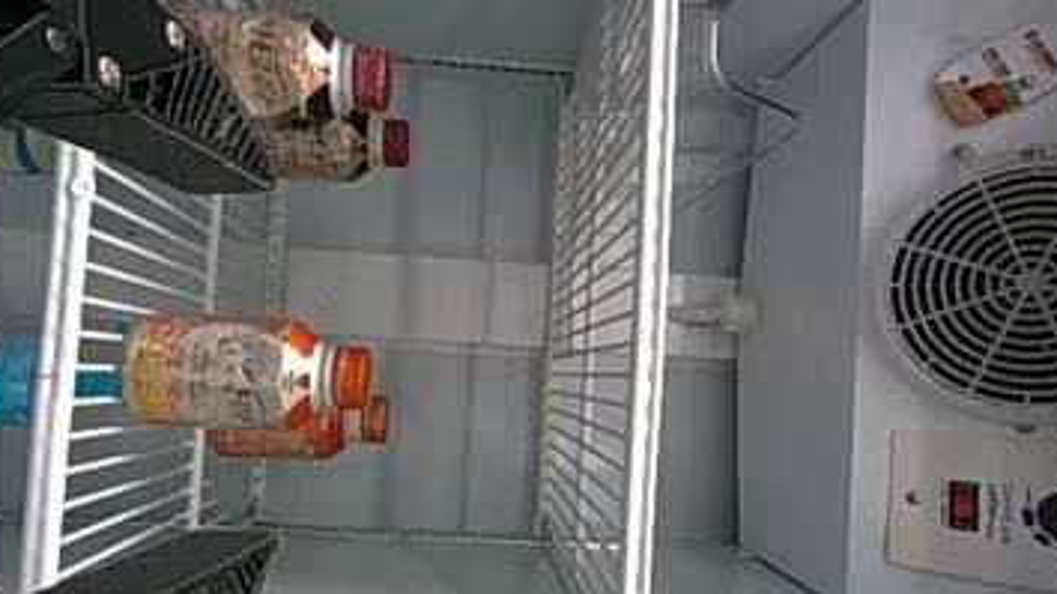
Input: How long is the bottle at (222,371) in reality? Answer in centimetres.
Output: approx. 13.2 cm
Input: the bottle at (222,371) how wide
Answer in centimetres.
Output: approx. 6.0 cm
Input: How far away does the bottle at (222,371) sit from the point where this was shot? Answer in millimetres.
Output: approx. 351 mm
